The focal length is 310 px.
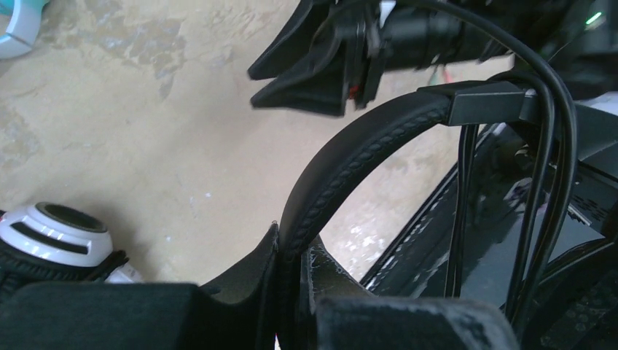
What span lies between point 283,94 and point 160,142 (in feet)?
0.756

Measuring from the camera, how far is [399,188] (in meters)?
0.475

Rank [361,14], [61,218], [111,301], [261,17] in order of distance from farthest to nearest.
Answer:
[261,17]
[61,218]
[361,14]
[111,301]

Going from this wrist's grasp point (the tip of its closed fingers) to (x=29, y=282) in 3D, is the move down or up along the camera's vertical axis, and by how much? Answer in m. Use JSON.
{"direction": "down", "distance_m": 0.068}

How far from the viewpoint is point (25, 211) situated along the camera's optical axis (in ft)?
0.952

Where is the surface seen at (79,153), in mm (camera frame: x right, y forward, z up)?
(-286, 378, 30)

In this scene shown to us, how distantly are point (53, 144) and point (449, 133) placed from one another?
0.554 m

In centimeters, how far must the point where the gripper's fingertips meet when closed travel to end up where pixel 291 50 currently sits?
16.1

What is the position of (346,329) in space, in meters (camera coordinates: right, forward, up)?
(0.003, 0.032, -0.015)

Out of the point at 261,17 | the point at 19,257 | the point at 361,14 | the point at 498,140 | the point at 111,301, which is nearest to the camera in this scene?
the point at 111,301

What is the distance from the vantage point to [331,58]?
20.1cm

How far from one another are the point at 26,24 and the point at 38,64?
0.048 m

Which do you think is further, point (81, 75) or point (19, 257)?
point (81, 75)

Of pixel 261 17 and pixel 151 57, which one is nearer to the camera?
pixel 151 57

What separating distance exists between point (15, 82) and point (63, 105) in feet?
0.182

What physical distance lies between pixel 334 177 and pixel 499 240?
50.3 centimetres

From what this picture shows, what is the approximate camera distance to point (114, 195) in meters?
0.381

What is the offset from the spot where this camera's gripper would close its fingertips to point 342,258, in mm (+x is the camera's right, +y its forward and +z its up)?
(47, 291, -88)

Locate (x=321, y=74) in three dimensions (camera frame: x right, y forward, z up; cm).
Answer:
(0.5, 22.5, 7.4)

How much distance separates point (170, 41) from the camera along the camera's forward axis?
42.4cm

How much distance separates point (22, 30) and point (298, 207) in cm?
44.3

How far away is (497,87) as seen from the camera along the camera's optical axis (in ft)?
0.322

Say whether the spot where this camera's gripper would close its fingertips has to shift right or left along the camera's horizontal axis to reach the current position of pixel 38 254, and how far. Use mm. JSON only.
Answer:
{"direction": "left", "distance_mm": 233}

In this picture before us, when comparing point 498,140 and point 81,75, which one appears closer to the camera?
point 81,75

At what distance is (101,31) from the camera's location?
0.404 m

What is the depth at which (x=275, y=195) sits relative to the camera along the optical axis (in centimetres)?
42.8

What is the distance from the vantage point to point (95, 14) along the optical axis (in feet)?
1.330
